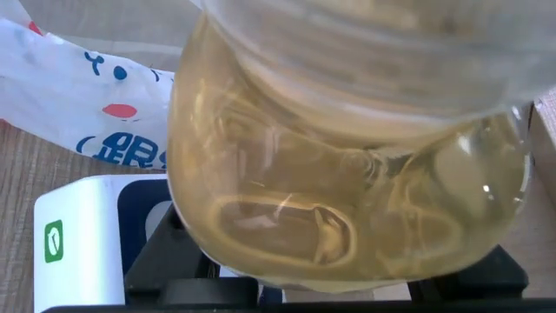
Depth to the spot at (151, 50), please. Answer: That's 0.239 meters.
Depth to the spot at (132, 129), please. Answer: That's 0.163 meters.
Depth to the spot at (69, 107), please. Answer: That's 0.133 meters.
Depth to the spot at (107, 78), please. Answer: That's 0.126 meters.
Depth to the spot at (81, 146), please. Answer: That's 0.159 meters.
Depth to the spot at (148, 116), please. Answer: That's 0.155 meters.
